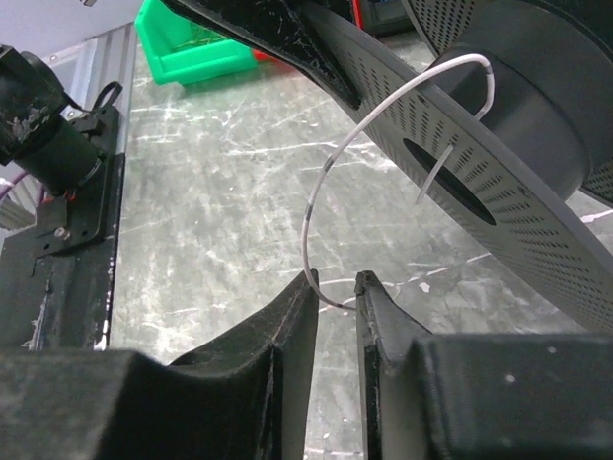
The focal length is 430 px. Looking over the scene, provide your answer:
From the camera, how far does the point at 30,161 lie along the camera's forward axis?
0.433 meters

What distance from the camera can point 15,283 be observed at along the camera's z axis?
17.07 inches

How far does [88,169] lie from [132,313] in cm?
18.0

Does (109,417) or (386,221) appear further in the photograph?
(386,221)

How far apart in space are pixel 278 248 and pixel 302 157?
0.098 metres

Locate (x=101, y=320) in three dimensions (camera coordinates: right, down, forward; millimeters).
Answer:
(-172, 76, 381)

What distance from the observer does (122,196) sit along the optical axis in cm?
46.1

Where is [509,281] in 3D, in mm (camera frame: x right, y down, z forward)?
(141, 36, 282)

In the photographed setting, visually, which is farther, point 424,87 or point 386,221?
point 386,221

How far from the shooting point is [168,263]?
39.2 centimetres

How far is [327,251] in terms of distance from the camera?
345 mm

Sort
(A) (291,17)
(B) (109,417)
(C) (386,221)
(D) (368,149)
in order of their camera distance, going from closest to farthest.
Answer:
(B) (109,417)
(A) (291,17)
(C) (386,221)
(D) (368,149)

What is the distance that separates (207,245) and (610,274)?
336 mm

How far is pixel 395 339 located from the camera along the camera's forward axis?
0.082m

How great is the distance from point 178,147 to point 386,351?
1.451 feet

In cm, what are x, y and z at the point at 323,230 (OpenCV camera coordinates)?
(1.5, 0.0, 35.7)

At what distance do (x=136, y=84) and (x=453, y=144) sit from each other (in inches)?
21.78

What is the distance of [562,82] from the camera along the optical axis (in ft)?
0.452

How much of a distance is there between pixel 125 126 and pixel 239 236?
244mm

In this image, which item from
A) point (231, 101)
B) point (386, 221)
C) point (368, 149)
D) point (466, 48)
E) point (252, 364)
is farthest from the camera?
point (231, 101)

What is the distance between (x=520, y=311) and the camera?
27.0 cm

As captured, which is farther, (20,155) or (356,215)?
(20,155)

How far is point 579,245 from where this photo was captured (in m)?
0.090
